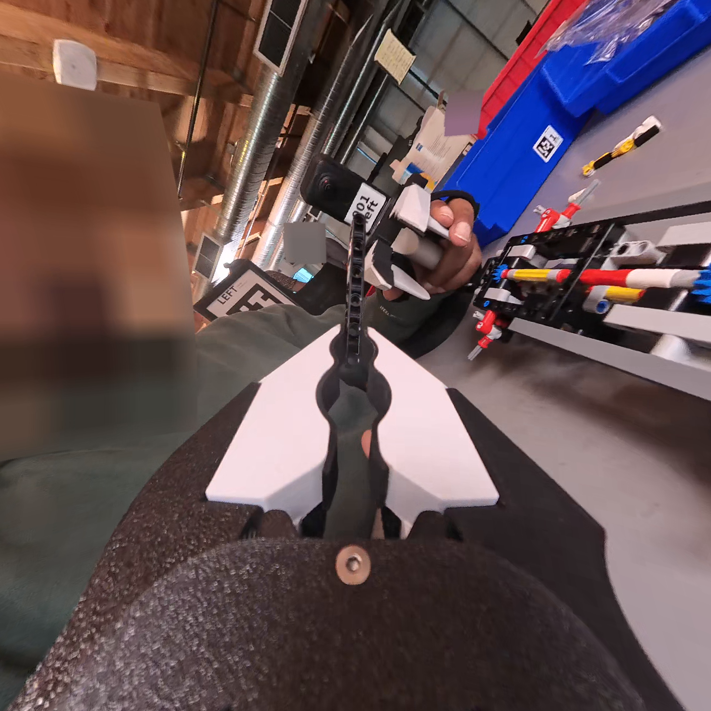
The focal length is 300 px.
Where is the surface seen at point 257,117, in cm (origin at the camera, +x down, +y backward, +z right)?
(-256.4, -321.0, -105.0)

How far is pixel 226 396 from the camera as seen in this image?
322mm

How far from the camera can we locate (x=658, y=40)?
28.0 cm

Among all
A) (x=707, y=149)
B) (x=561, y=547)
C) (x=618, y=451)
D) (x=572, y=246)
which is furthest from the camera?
(x=707, y=149)

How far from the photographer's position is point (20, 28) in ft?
5.67

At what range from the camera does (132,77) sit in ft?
7.26

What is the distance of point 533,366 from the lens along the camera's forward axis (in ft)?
0.70

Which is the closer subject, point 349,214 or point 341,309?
point 349,214

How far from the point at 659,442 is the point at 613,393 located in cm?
3.4

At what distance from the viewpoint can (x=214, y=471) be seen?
6.8cm

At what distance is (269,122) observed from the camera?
129.59 inches

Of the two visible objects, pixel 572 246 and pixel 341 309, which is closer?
pixel 572 246

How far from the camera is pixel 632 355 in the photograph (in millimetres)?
106

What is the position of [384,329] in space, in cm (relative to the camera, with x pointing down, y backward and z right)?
(-3.9, -44.6, 4.3)

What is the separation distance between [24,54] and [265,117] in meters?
1.95

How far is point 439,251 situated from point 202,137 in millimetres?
4685

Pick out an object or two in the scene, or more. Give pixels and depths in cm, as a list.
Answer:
- black beam [356, 276]: 14.4 cm

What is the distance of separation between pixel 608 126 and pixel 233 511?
534 mm
